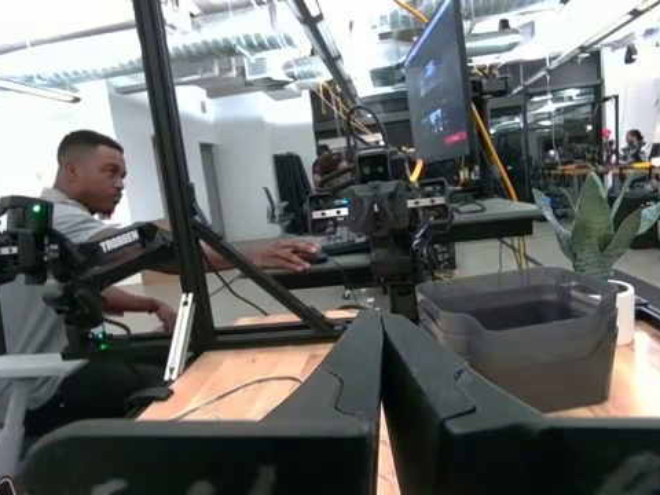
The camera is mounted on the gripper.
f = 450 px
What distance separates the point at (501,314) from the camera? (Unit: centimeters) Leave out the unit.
59.7
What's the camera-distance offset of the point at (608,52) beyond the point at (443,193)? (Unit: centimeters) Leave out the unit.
439.7
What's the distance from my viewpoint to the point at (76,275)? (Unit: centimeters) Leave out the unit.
82.0
